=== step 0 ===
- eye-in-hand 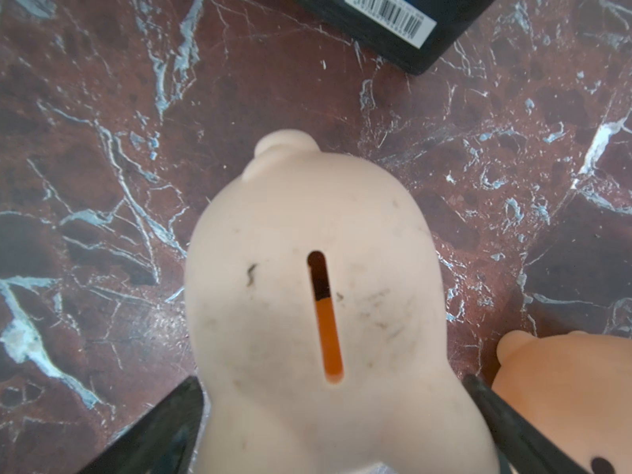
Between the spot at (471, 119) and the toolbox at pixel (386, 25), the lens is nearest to the toolbox at pixel (386, 25).
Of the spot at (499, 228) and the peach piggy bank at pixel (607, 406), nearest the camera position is the peach piggy bank at pixel (607, 406).
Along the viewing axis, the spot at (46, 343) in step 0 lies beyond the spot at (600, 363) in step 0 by 50 millimetres.
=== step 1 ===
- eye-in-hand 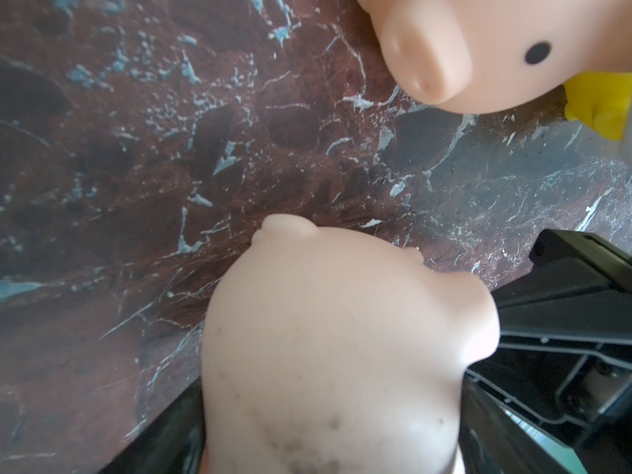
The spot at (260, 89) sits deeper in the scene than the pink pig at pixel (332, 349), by 56 millimetres.
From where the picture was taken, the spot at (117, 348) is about 129 millimetres away.
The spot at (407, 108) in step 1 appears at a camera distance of 162 millimetres.
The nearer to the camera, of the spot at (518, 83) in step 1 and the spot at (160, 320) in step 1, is the spot at (518, 83) in step 1.
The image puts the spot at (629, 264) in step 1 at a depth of 114 millimetres.
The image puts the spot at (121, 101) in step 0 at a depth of 155 millimetres.
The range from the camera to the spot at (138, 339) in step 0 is 169 millimetres.
